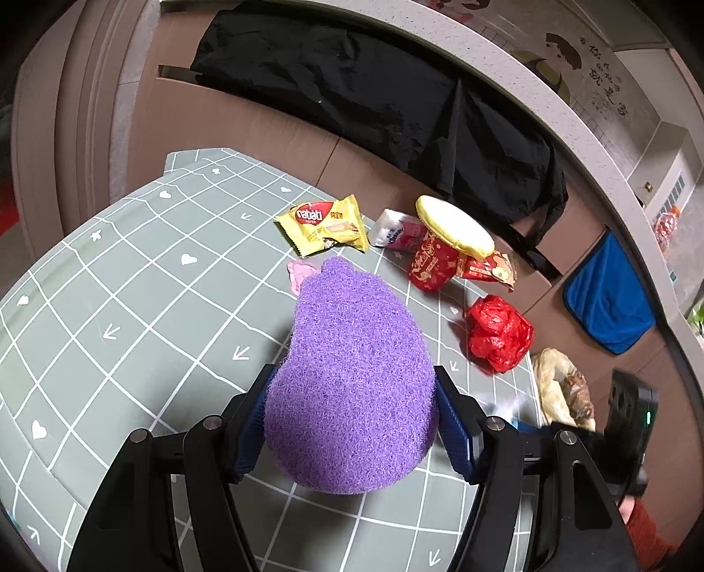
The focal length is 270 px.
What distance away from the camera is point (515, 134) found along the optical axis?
0.27m

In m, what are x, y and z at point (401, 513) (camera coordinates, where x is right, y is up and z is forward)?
(0.035, -0.155, 0.146)

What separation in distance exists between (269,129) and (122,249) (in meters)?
0.30

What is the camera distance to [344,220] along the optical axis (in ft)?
1.09

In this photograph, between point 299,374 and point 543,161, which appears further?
point 543,161

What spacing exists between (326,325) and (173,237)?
0.653 ft

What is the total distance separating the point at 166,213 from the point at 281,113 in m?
0.24

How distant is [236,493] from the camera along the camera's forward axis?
0.12m

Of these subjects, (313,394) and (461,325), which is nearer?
(313,394)

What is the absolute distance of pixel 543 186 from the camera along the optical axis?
295 millimetres

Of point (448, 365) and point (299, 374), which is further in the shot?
point (448, 365)

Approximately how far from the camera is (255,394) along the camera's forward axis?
0.09 meters

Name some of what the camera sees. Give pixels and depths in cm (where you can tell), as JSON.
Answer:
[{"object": "black cloth", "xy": [374, 97], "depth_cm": 28.5}, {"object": "yellowish bag", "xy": [559, 387], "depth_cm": 33.4}, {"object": "blue cloth", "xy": [607, 299]}, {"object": "yellow lid", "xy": [453, 225], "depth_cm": 28.0}, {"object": "white-pink packet", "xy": [396, 229], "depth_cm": 34.4}, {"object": "crumpled red plastic bag", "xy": [497, 332], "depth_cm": 26.9}]

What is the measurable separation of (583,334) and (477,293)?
315 mm

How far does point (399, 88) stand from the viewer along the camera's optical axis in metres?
0.27

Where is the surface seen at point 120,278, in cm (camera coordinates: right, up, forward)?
(-19.0, 1.5, 16.0)

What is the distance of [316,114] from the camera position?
323 millimetres

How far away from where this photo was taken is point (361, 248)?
1.105 ft
